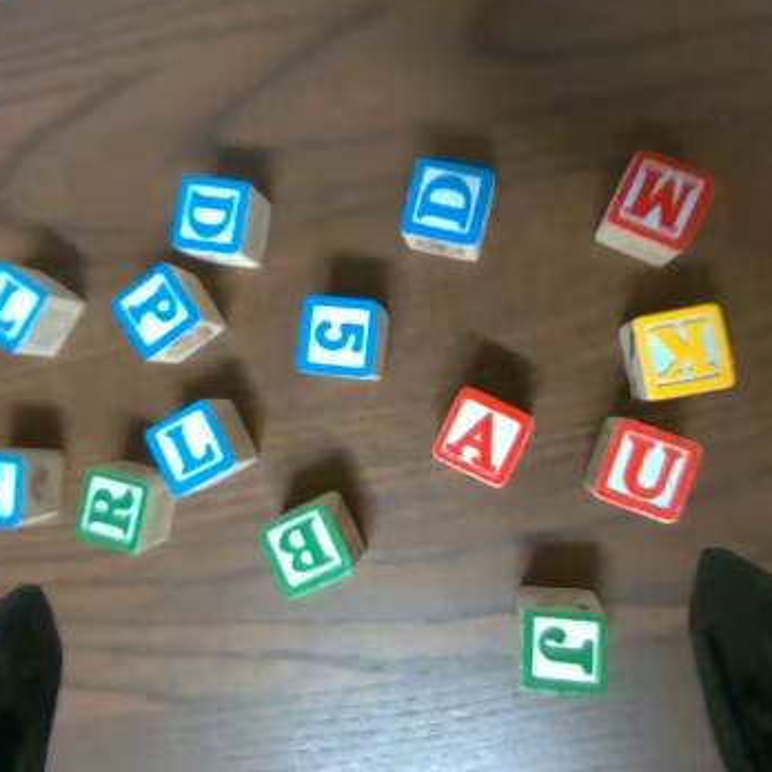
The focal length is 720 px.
### What advance is still needed to bring the fingertips level with the red-edged block at pixel [484, 431] in meters? No need to be exact. Answer in JSON.
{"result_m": 0.16}

### How would the gripper need to translate, in its own coordinates, for its tips to touch the wooden block at pixel [657, 207] in meters? No need to be exact. Answer in JSON. Positive means right and down and forward.
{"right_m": 0.11, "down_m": -0.02, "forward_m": 0.19}

### left or right for the red-edged block at pixel [484, 431]
Answer in JSON.
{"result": "right"}

